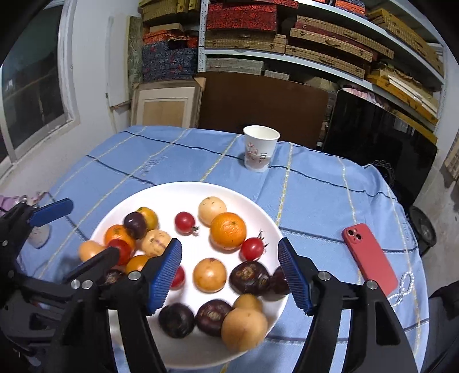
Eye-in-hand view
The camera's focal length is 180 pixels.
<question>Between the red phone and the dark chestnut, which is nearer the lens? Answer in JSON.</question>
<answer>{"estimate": "dark chestnut"}</answer>
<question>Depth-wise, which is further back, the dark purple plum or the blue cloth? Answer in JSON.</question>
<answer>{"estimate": "blue cloth"}</answer>
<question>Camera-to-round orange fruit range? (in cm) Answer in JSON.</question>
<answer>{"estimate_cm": 17.0}</answer>
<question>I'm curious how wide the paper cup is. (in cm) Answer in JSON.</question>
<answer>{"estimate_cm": 6.2}</answer>
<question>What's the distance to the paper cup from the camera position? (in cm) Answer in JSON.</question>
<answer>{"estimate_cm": 32.6}</answer>
